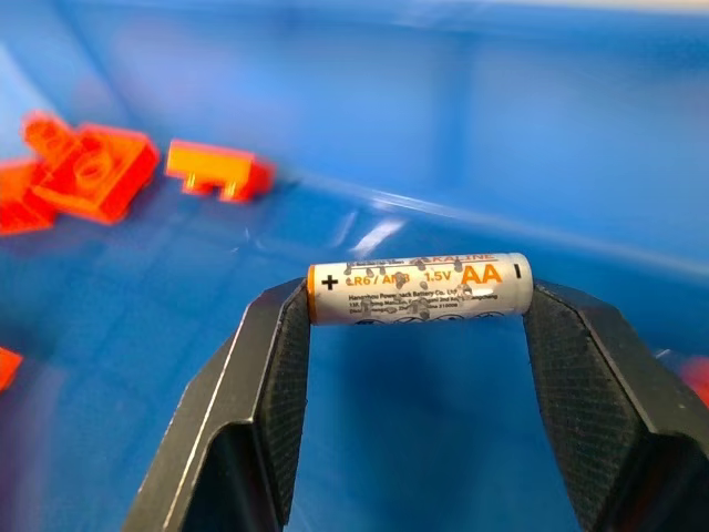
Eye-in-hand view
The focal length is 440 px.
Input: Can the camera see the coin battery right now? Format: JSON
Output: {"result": false}
Input: Estimate how far from the lens the surface at (226,283) is. Use cm. Roughly is fine. Format: JSON
Output: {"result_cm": 14}
Input: What is the distance between the camera and the AA battery in cm? Roughly is fine. Format: JSON
Output: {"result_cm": 9}
